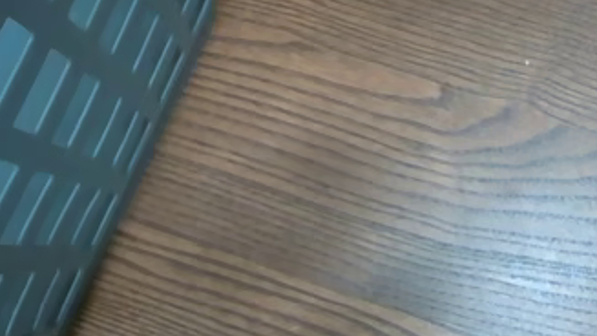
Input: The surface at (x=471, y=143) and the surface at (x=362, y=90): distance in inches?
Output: about 2.6 inches
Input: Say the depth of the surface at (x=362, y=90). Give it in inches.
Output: about 12.8 inches
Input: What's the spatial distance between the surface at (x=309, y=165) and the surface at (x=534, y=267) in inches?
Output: about 5.1 inches
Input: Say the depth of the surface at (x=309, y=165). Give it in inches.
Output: about 12.7 inches
